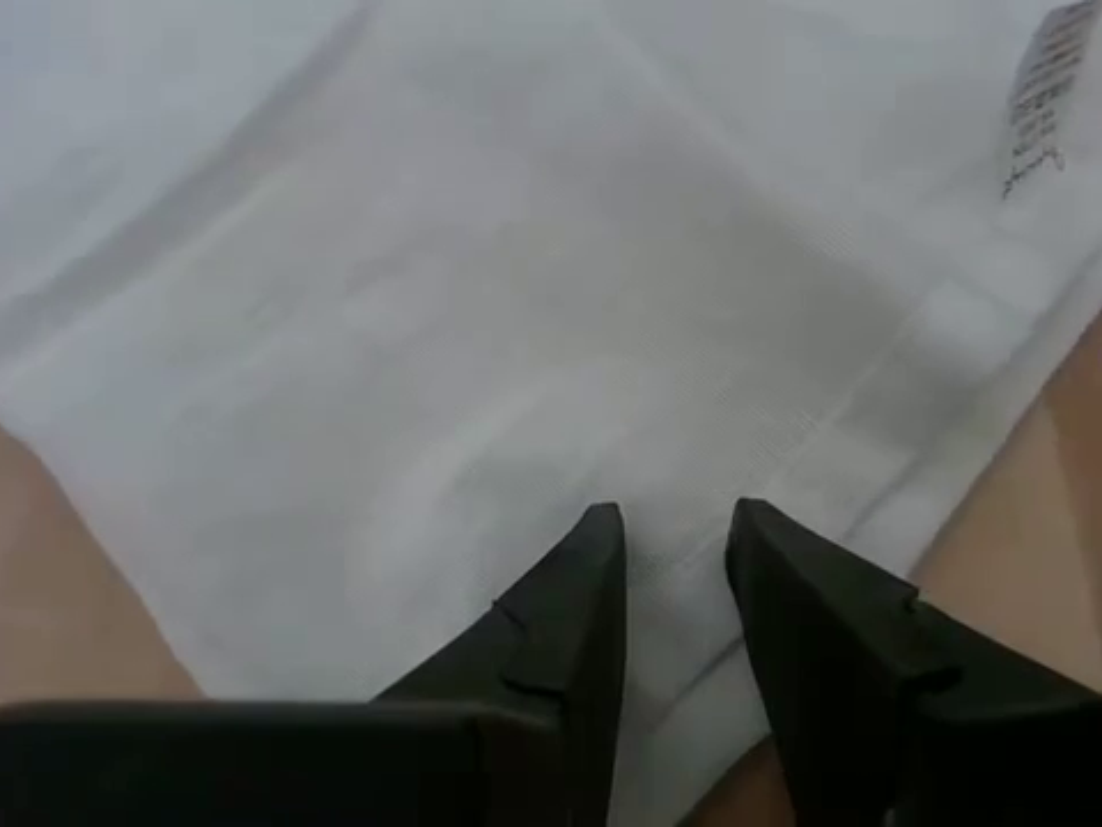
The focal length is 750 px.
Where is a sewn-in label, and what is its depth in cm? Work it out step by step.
Pixel: (1050, 93)
Endpoints: (1012, 89), (1068, 103)
Apparent size = √((1068 − 1012)² + (103 − 89)²) = 58 px
Physical size ≈ 1.0 cm
Depth = focal length × physical size / apparent size = 750 × 1.0 / 58 = 12.9 cm
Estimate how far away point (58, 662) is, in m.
0.103
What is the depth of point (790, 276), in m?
0.121
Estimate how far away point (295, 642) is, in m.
0.108
